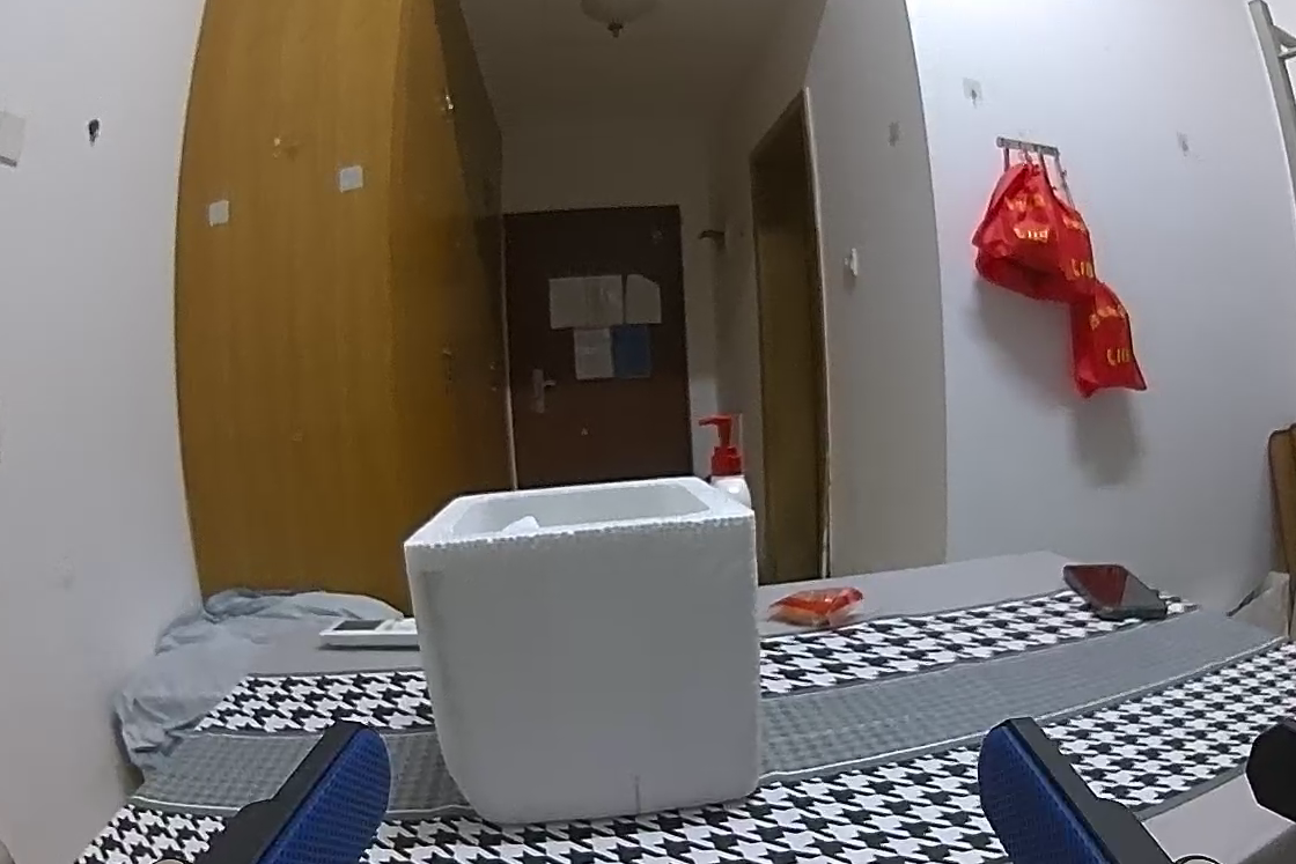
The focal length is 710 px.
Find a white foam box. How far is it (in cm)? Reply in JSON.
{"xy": [589, 652], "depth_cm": 34.5}
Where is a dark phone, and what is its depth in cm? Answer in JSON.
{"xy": [1116, 596], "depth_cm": 61.7}
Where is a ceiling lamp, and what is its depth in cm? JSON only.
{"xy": [615, 6], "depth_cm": 230.0}
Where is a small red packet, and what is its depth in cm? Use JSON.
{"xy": [820, 606], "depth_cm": 65.1}
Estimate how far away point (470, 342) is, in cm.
265.3
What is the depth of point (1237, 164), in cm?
160.4
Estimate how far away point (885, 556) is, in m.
2.005
